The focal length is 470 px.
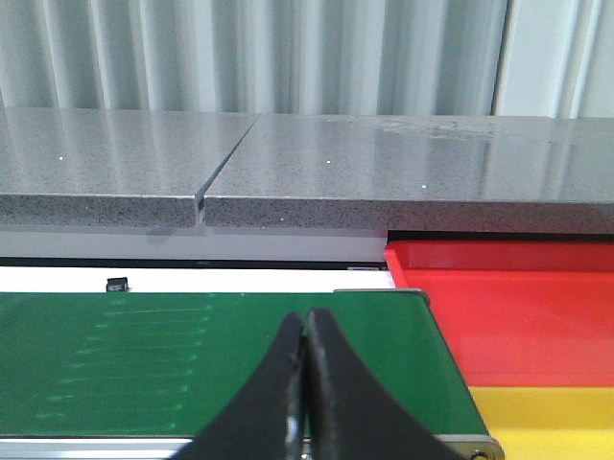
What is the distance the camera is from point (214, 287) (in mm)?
535

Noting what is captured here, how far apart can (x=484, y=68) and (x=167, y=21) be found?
2.354 ft

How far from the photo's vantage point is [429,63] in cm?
105.4

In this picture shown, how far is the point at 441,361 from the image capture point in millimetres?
312

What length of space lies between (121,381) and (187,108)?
3.112 feet

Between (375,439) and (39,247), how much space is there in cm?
60.6

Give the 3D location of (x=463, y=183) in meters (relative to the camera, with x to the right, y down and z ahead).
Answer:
(0.201, -0.044, 0.597)

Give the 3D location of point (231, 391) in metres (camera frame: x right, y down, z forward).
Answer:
(-0.043, 0.104, 0.285)

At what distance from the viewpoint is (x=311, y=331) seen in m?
0.100

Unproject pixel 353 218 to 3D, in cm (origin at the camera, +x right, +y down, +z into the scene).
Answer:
(5.7, -0.1, 54.1)

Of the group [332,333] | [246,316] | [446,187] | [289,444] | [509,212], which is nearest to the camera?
[289,444]

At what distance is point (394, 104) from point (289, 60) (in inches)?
10.67

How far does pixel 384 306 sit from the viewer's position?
0.372 metres

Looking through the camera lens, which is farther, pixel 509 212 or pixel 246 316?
pixel 509 212

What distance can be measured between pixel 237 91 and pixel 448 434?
3.341ft

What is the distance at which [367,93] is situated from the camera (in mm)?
1093

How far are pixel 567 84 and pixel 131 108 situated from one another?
39.55 inches

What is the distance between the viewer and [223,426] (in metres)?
0.068

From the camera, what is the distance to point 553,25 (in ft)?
3.293

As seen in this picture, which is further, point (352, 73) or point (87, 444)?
point (352, 73)

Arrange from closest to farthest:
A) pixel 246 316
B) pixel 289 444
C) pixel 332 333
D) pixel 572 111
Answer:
pixel 289 444
pixel 332 333
pixel 246 316
pixel 572 111

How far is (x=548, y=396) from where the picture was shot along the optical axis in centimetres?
34.2
